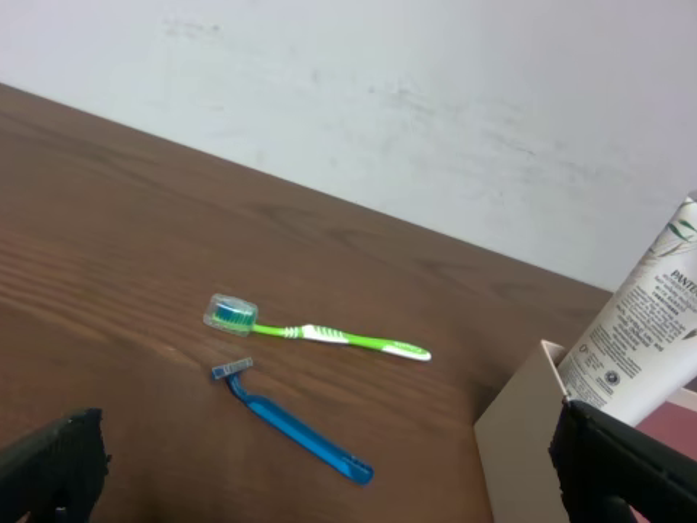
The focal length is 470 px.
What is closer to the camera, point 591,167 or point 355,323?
point 355,323

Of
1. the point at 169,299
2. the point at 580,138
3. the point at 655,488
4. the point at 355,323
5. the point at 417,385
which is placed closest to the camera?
the point at 655,488

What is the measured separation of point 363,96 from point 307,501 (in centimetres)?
44.1

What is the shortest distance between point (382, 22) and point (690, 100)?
1.203 ft

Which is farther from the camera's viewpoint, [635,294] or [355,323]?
[355,323]

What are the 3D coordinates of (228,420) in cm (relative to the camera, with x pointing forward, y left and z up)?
(28.2, 7.3, -9.7)

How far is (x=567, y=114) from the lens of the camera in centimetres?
56.7

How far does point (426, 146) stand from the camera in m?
0.584

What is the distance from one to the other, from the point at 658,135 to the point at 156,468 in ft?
2.086

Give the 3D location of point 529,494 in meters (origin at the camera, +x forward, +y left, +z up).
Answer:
(0.266, -0.100, -0.130)

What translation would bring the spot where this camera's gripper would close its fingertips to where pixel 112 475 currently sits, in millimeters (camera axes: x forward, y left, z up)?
(134, 112, -74)

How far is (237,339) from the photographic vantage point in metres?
0.341

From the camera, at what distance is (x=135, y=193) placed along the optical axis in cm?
45.0

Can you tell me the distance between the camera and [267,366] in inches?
13.01

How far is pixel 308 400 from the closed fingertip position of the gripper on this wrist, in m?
0.233

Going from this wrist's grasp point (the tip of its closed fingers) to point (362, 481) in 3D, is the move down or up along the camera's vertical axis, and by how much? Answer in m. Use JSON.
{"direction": "down", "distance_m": 0.095}

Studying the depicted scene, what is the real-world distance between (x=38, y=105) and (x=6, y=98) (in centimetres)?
3.2

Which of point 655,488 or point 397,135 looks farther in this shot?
point 397,135

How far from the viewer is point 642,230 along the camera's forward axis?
2.116 ft

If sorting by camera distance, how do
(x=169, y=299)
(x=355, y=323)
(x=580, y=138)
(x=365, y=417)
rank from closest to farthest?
(x=365, y=417)
(x=169, y=299)
(x=355, y=323)
(x=580, y=138)

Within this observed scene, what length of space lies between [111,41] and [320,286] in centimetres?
37.5

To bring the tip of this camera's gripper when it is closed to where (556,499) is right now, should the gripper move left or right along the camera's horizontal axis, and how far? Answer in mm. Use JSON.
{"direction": "right", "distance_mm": 112}

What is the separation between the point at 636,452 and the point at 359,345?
0.313 m

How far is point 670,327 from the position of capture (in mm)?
245

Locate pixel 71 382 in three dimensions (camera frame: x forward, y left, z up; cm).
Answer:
(26.2, 16.1, -7.0)

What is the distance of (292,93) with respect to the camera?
55.0 cm

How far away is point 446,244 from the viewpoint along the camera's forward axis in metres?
0.615
